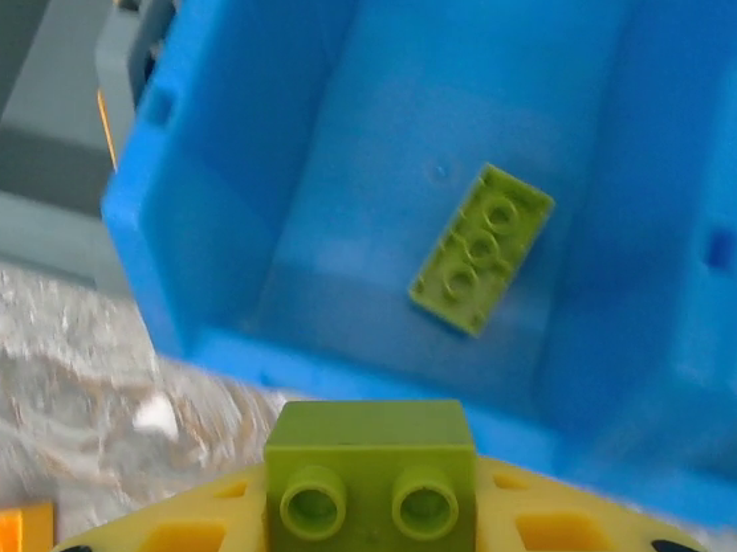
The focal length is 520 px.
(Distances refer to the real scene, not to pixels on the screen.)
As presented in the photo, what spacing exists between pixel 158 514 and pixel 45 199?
0.23 m

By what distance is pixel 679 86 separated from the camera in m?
0.15

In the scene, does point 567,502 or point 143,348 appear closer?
point 567,502

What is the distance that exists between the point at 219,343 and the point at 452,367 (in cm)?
9.9

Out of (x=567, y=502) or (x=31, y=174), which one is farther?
(x=31, y=174)

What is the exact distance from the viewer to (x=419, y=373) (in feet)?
0.73

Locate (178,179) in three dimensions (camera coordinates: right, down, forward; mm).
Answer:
(-53, -27, 144)

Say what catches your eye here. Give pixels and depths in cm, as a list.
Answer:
- blue container (191,257): 16.3 cm
- green lego (369,482): 7.6 cm

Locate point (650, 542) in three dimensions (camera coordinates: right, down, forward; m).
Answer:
(0.034, 0.032, 0.061)

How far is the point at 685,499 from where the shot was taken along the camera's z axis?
0.515 feet

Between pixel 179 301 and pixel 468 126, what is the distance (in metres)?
0.15

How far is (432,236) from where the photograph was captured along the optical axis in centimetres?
23.2

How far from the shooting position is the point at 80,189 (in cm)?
25.0

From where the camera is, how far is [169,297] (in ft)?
0.51

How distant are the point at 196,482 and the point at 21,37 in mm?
237

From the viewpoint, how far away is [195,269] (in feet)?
0.55

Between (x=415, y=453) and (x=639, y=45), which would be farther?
(x=639, y=45)

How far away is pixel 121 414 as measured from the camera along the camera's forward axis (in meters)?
0.23
